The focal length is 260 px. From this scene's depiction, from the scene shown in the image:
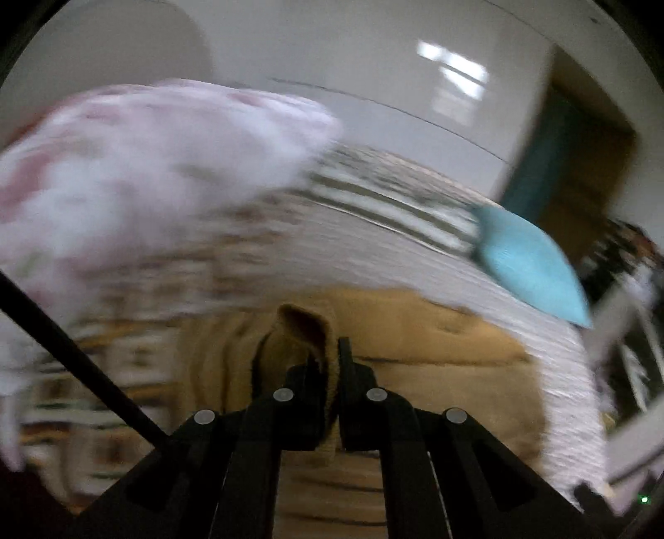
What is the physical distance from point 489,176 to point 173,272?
2300 mm

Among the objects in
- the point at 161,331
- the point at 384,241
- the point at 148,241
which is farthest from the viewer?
the point at 384,241

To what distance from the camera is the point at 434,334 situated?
36.1cm

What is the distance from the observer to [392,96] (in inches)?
61.67

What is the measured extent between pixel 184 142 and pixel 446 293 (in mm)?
510

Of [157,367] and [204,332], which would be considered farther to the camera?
[204,332]

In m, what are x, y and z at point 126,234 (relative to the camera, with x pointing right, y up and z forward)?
(-0.263, 0.057, 0.249)

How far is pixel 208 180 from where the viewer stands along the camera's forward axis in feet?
1.029

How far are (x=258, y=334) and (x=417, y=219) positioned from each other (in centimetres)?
41.2

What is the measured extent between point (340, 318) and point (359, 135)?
194.8cm

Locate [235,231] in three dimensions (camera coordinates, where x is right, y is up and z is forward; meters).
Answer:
(-0.180, 0.090, 0.458)

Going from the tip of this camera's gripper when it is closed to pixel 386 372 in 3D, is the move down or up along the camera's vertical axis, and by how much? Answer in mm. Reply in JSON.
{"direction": "down", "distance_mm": 79}

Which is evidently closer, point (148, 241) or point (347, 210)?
point (148, 241)

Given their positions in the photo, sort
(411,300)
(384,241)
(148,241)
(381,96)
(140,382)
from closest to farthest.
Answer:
(140,382) → (148,241) → (411,300) → (384,241) → (381,96)

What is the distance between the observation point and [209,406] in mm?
220

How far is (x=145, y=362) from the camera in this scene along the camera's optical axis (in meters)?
0.233

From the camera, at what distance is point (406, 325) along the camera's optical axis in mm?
360

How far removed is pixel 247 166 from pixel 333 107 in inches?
71.37

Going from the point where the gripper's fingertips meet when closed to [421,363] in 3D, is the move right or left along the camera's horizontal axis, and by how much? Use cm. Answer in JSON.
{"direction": "right", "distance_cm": 12.1}

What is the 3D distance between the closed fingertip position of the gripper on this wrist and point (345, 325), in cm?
20.6

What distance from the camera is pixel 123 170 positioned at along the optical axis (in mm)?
211

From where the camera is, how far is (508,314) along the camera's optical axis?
46.3 centimetres

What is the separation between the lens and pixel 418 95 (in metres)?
1.508

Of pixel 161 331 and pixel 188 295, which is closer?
pixel 161 331

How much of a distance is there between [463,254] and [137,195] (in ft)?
2.244

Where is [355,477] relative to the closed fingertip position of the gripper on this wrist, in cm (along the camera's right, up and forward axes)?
(2.5, -16.1, 6.5)

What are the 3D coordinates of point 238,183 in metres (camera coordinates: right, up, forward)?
(-0.149, 0.156, 0.377)
